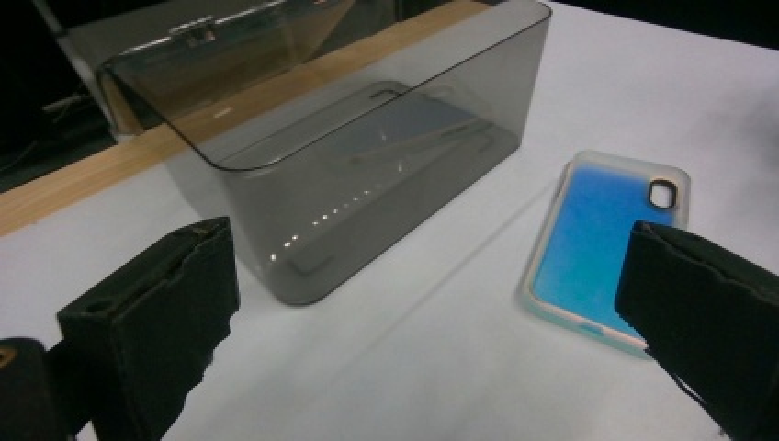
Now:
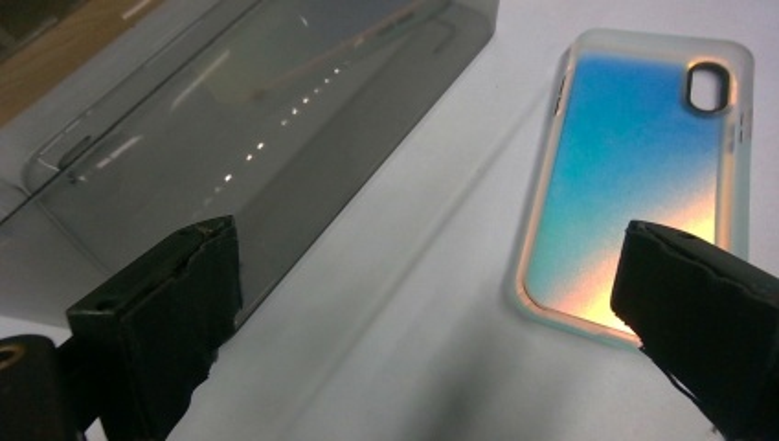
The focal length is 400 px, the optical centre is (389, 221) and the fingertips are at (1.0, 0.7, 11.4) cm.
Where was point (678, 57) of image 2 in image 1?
[643, 174]
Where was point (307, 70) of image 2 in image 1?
[390, 151]
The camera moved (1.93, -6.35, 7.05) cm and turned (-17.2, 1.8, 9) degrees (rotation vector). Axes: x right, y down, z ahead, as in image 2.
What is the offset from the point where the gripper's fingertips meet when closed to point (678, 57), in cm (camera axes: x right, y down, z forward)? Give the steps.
Match in image 1: (643, 174)
Lens distortion: small
With the camera's turn undone = (643, 174) rotated by (17.2, -1.8, -9) degrees = (629, 3)
Parallax in y = 3 - 57 = -54 px
Pixels from centre = 3 - 221 = -218 px
Depth = (focal length * move down - pixels from centre * move ahead) / parallax = (400 * (-6.35) - (-218) * 7.05) / (-54) = (-2540 - (-1536.9)) / (-54) = -1003.1 / (-54) = 18.6 cm
Right of the camera = (x - centre x) * depth / focal length = (678 - 389) * 18.6 / 400 = 13.4 cm
Down from the camera = (y - centre y) * depth / focal length = (57 - 221) * 18.6 / 400 = -7.6 cm
From the fingertips = (right, down, depth) - fingertips = (13.4, -7.6, 18.6) - (1.0, 0.7, 11.4) = (12.4, -8.3, 7.2) cm
Is that point where the fingertips would close? no
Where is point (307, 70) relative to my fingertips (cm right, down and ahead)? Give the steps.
Match in image 1: (390, 151)
Lens distortion: small
With the camera's turn undone = (390, 151) rotated by (17.2, -1.8, -9) degrees = (355, 18)
Parallax in y = 18 - 70 = -52 px
Pixels from centre = 18 - 221 = -203 px
Depth = (focal length * move down - pixels from centre * move ahead) / parallax = (400 * (-6.35) - (-203) * 7.05) / (-52) = (-2540 - (-1431.15)) / (-52) = -1108.85 / (-52) = 21.3 cm
Right of the camera = (x - centre x) * depth / focal length = (307 - 389) * 21.3 / 400 = -4.4 cm
Down from the camera = (y - centre y) * depth / focal length = (70 - 221) * 21.3 / 400 = -8.0 cm
From the fingertips = (right, down, depth) - fingertips = (-4.4, -8.0, 21.3) - (1.0, 0.7, 11.4) = (-5.4, -8.7, 9.9) cm
Is that point where the fingertips would close? no
